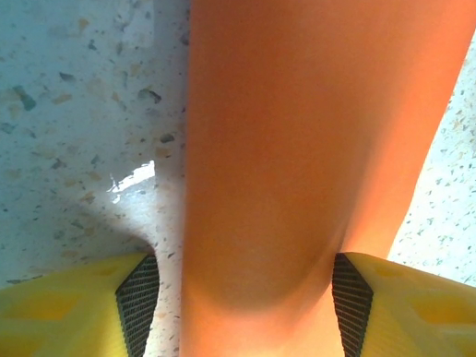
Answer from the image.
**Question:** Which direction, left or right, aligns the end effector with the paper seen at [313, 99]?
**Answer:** Right.

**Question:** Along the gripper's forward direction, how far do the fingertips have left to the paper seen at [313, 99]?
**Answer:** 0.7 cm.

